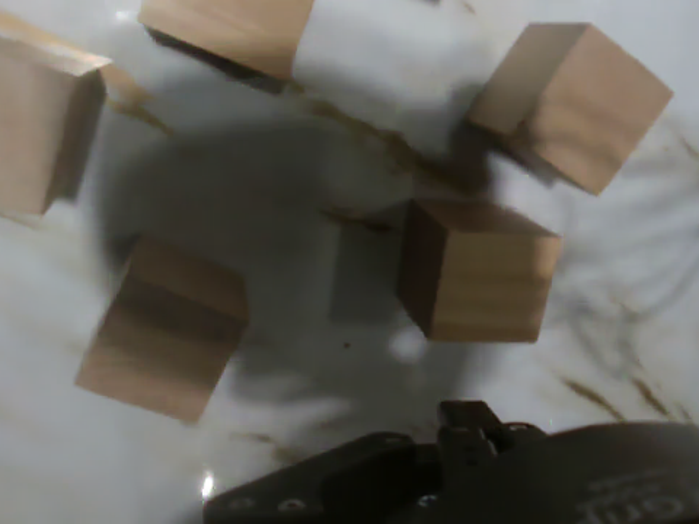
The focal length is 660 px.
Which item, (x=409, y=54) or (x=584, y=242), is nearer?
(x=409, y=54)

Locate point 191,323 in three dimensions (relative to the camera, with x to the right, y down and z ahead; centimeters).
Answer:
(-7.0, 2.7, 29.2)

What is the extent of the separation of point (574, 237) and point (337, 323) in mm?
150

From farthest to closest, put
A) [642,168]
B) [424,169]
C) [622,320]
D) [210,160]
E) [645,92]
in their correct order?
[622,320] > [642,168] > [424,169] > [210,160] > [645,92]

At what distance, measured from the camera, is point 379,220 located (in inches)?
14.21

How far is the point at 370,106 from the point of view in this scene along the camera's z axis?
0.339 metres

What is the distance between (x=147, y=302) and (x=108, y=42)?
12.1 centimetres

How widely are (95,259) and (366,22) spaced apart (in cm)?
18.0

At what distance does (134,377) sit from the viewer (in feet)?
0.966

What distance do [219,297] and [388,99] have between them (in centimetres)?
13.3

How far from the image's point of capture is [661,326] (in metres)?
0.430

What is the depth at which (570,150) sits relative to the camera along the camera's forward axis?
30.5cm

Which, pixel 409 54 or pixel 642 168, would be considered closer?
pixel 409 54

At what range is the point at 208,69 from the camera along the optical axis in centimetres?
31.6

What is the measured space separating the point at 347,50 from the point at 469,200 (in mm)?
106

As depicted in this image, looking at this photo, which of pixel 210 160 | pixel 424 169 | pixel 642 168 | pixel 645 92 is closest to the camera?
pixel 645 92

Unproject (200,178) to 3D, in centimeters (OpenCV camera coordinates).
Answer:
(-7.5, -4.2, 33.2)

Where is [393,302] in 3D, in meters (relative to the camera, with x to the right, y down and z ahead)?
(0.026, 0.023, 0.381)

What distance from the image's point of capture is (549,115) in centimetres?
29.7

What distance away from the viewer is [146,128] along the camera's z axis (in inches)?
12.55

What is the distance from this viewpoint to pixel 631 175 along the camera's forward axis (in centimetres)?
38.6

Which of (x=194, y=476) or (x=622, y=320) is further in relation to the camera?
(x=622, y=320)

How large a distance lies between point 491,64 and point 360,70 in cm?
7.1
